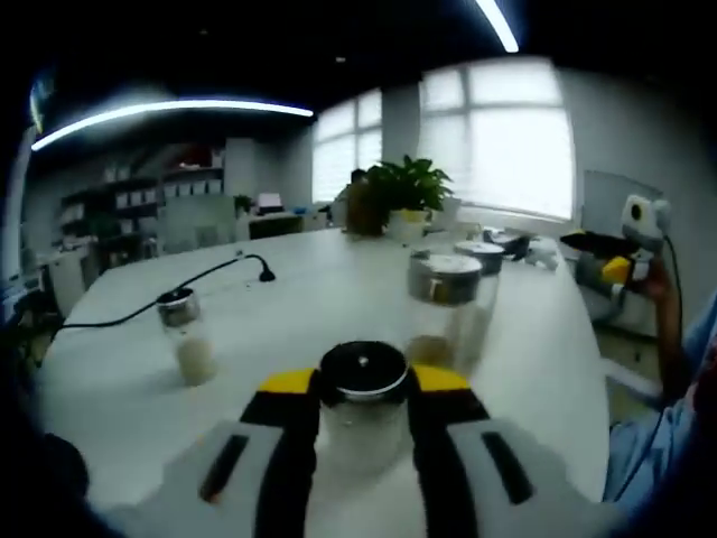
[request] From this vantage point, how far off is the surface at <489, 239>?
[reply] 68.7 cm
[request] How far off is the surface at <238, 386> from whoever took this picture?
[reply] 18.1 cm
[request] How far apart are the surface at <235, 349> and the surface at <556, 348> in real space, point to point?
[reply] 40.9 cm
